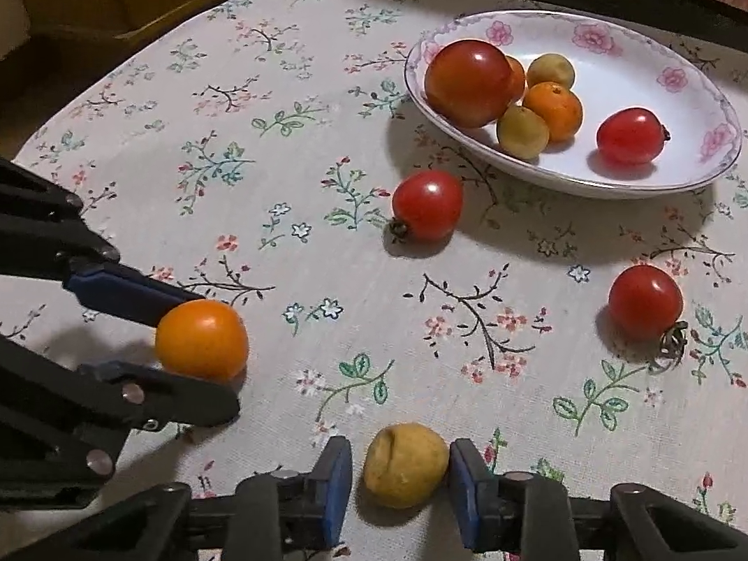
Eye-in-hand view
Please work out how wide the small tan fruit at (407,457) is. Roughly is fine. 22 millimetres
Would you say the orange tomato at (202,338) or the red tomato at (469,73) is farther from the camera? the red tomato
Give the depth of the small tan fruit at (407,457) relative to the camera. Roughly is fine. 139 millimetres
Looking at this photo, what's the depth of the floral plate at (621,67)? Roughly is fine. 281 millimetres
